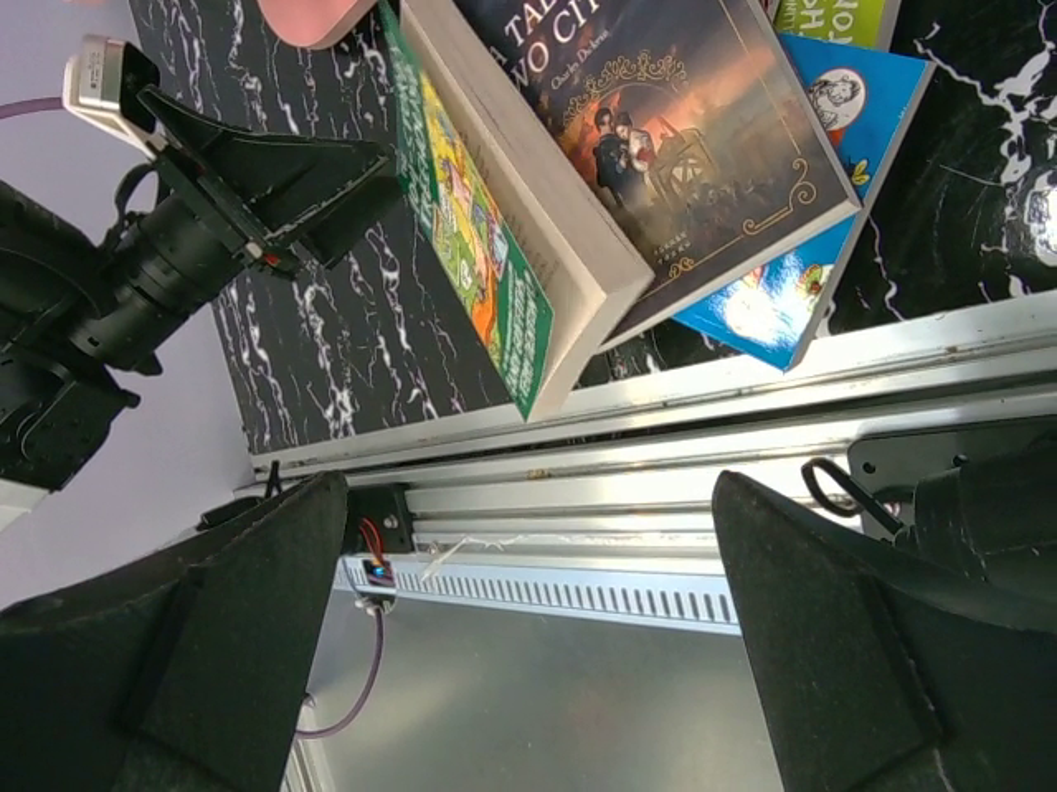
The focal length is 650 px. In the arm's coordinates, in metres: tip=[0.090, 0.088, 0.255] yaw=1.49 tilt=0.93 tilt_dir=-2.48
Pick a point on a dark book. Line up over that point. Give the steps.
Dark book: at (673, 99)
Where the gripper would land: (859, 350)
Error right in the picture ~ -0.058 m
Error up in the picture ~ 0.113 m
Picture right, in the arm's axes = (cos(yaw), sin(yaw)) = (cos(1.49), sin(1.49)) = (0.081, 0.997)
Picture up, in the arm's axes = (-sin(yaw), cos(yaw)) = (-0.997, 0.081)
Move = error right * picture right + error up * picture up = -0.058 * (0.081, 0.997) + 0.113 * (-0.997, 0.081) = (-0.117, -0.049) m
New position = tip + move = (0.090, 0.088) + (-0.117, -0.049) = (-0.027, 0.039) m
Length of the move = sqrt((-0.117)**2 + (-0.049)**2) = 0.127 m
Already lined up (within 0.02 m)? 0.127 >= 0.02, so no
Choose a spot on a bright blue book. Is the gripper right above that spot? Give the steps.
Bright blue book: at (864, 91)
Where the gripper would land: (859, 350)
Error right in the picture ~ 0.011 m
Error up in the picture ~ 0.110 m
Picture right, in the arm's axes = (cos(yaw), sin(yaw)) = (cos(1.49), sin(1.49)) = (0.081, 0.997)
Picture up, in the arm's axes = (-sin(yaw), cos(yaw)) = (-0.997, 0.081)
Move = error right * picture right + error up * picture up = 0.011 * (0.081, 0.997) + 0.110 * (-0.997, 0.081) = (-0.109, 0.020) m
New position = tip + move = (0.090, 0.088) + (-0.109, 0.020) = (-0.019, 0.108) m
Length of the move = sqrt((-0.109)**2 + 0.020**2) = 0.111 m
Lined up (within 0.02 m)? 0.111 >= 0.02, so no
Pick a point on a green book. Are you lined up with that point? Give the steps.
Green book: at (450, 174)
Where the gripper would land: (859, 350)
Error right in the picture ~ -0.174 m
Error up in the picture ~ 0.090 m
Picture right, in the arm's axes = (cos(yaw), sin(yaw)) = (cos(1.49), sin(1.49)) = (0.081, 0.997)
Picture up, in the arm's axes = (-sin(yaw), cos(yaw)) = (-0.997, 0.081)
Move = error right * picture right + error up * picture up = -0.174 * (0.081, 0.997) + 0.090 * (-0.997, 0.081) = (-0.104, -0.166) m
New position = tip + move = (0.090, 0.088) + (-0.104, -0.166) = (-0.014, -0.078) m
Length of the move = sqrt((-0.104)**2 + (-0.166)**2) = 0.196 m
Lined up (within 0.02 m)? 0.196 >= 0.02, so no
